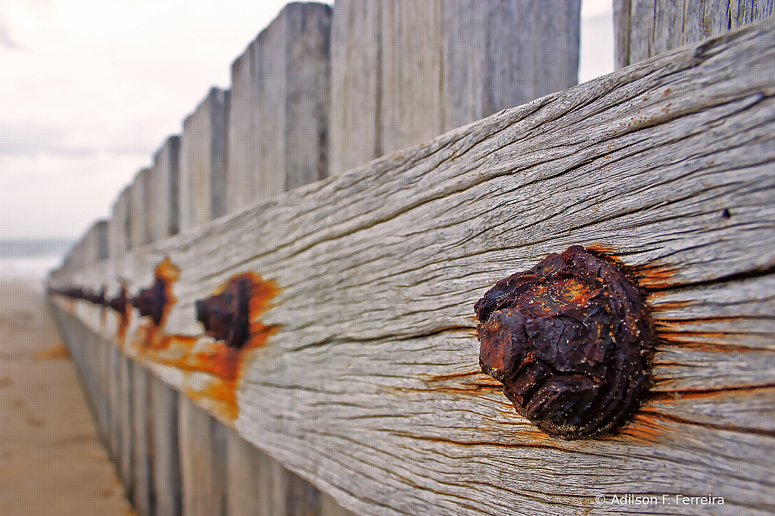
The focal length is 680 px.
In this picture, how far from the camera is the vertical fence post located at (202,162) in centimeters?
83.3
How far apart, point to point, are the surface at (713,94) and the vertical fence post located at (202,162) in centimeters?
62.0
Find the distance between the surface at (713,94) and the camera. [centimeters]
36.2
please estimate depth for the surface at (605,200)
[centimeters]
39.5
